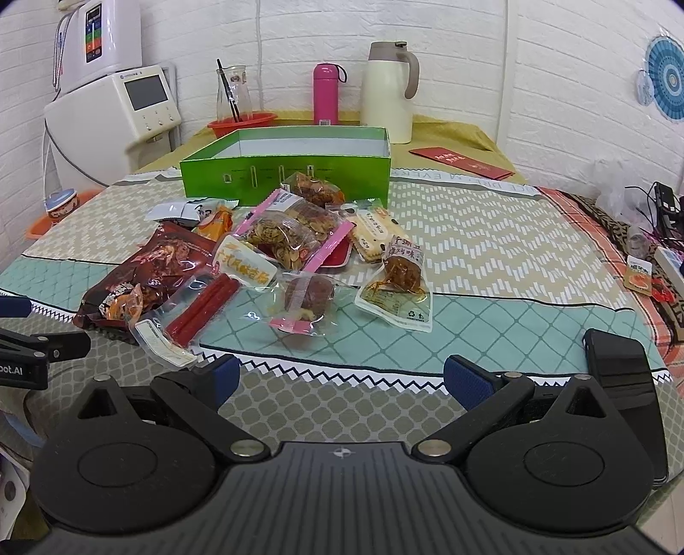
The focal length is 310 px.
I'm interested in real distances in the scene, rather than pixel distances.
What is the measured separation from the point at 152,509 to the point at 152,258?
28.6 cm

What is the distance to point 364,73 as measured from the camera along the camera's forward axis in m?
0.658

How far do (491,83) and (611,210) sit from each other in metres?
0.468

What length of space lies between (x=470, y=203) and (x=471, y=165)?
0.210 meters

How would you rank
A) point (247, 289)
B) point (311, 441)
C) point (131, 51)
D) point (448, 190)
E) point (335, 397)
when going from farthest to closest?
point (131, 51) > point (448, 190) > point (247, 289) > point (335, 397) > point (311, 441)

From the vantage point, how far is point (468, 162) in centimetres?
59.3

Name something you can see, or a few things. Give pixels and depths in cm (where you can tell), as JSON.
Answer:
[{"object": "brown snack bag", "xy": [316, 190], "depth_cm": 32.6}, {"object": "round brown snack", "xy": [308, 297], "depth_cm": 21.7}, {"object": "green box", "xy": [291, 171], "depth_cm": 36.4}, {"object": "white cracker pack", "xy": [372, 233], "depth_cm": 30.6}, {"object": "black phone", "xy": [620, 363]}]

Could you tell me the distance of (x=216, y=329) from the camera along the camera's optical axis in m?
0.226

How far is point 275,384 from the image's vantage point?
0.190 m

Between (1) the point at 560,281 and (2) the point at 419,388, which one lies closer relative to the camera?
(2) the point at 419,388

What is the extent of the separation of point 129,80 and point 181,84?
199 mm

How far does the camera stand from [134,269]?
25.8 cm

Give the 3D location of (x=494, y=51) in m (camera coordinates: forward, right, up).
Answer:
(0.612, 0.397, 0.595)

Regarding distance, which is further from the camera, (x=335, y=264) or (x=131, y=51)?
(x=131, y=51)

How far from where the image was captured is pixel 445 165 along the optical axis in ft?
1.850

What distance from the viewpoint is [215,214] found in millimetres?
316

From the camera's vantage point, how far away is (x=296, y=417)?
17.1 cm

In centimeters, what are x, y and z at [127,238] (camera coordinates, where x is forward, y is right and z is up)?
(34.4, -28.1, 5.1)
